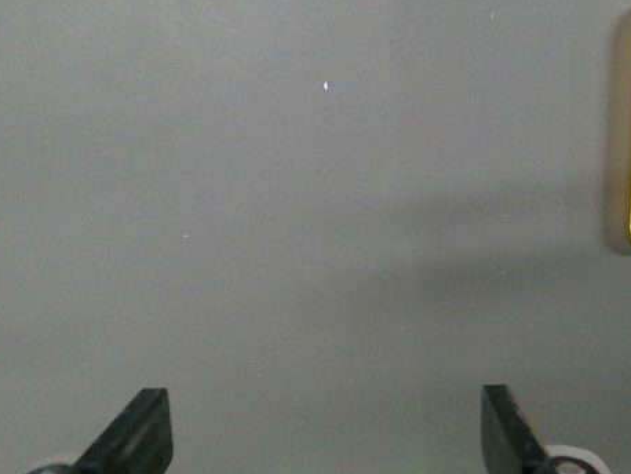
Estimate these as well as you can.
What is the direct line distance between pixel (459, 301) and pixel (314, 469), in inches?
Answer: 11.0 inches.
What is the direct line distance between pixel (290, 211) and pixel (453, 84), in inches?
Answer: 8.4 inches.
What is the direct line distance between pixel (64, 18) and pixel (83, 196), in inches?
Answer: 6.9 inches.
